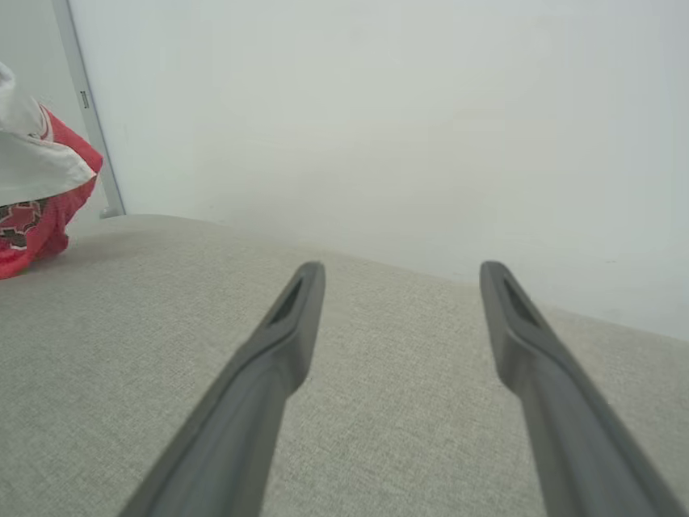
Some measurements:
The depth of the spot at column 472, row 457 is 210 millimetres.
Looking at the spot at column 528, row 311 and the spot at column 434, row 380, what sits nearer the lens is the spot at column 528, row 311.
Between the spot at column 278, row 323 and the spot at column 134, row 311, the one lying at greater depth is the spot at column 134, row 311.
